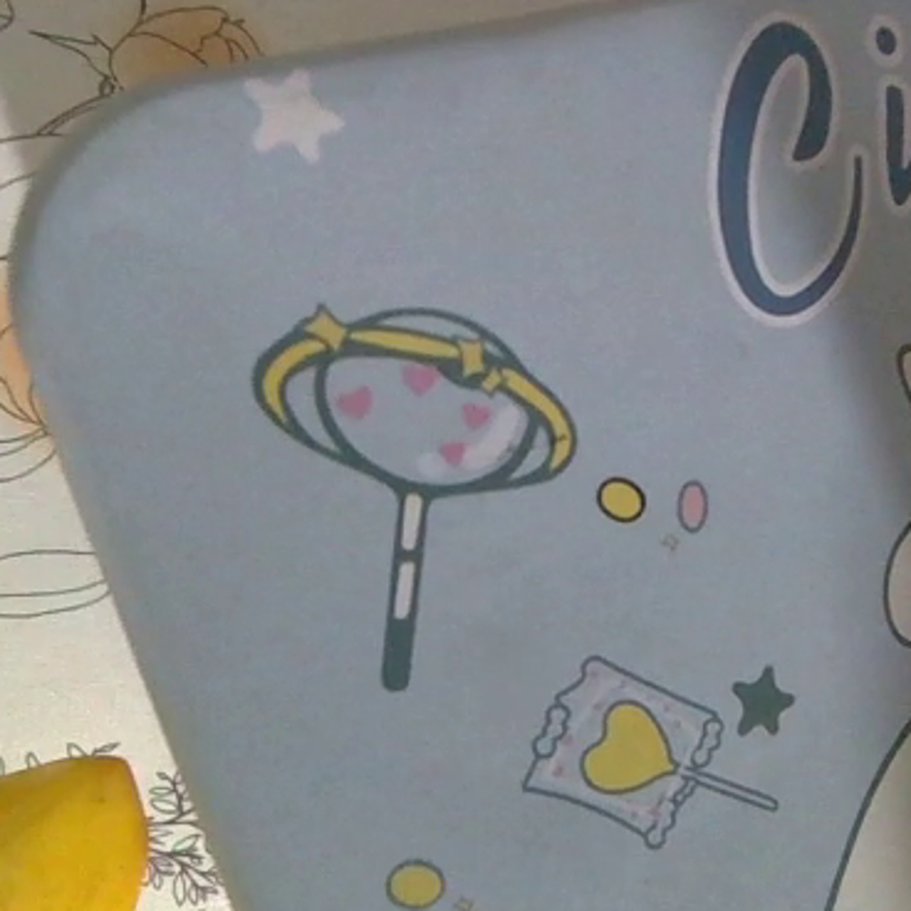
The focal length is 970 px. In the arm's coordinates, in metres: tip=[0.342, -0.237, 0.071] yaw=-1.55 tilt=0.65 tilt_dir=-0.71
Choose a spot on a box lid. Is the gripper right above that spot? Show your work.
Box lid: at (513, 221)
Going straight down, the gripper lands at: (589, 797)
Gap right in the picture ≈ -0.015 m
Gap up in the picture ≈ 0.050 m
Picture right, in the arm's axes = (cos(yaw), sin(yaw)) = (cos(-1.55), sin(-1.55)) = (0.021, -1.000)
Picture up, in the arm's axes = (-sin(yaw), cos(yaw)) = (1.000, 0.021)
Move = gap right × picture right + gap up × picture up = -0.015 × (0.021, -1.000) + 0.050 × (1.000, 0.021) = (0.050, 0.016) m
Target = tip + move = (0.342, -0.237) + (0.050, 0.016) = (0.392, -0.221) m
Distance to move = √(0.050² + 0.016²) = 0.052 m
Lined up (within 0.02 m)? 0.052 ≥ 0.02, so no
